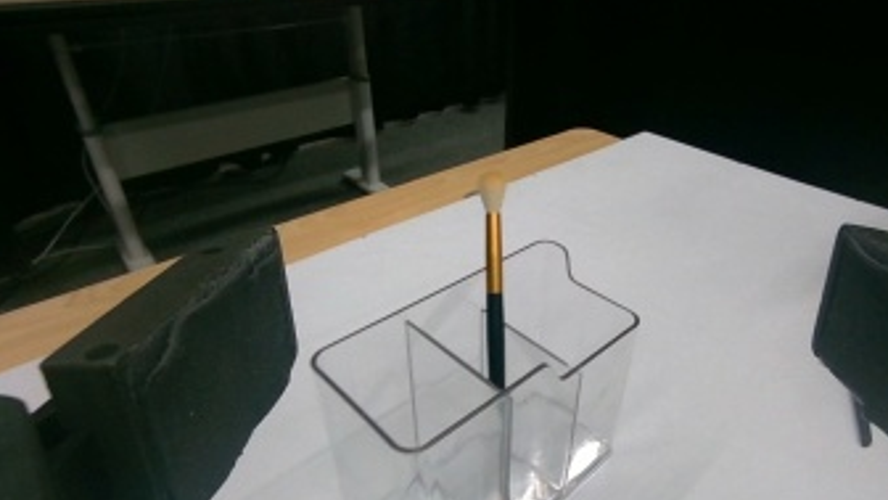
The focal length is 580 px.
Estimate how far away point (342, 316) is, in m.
0.39
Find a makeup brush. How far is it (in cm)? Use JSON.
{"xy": [492, 183], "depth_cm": 25.0}
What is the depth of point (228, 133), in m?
1.68
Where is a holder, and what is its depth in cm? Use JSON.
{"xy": [463, 456], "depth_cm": 19.1}
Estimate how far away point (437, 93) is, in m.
2.69
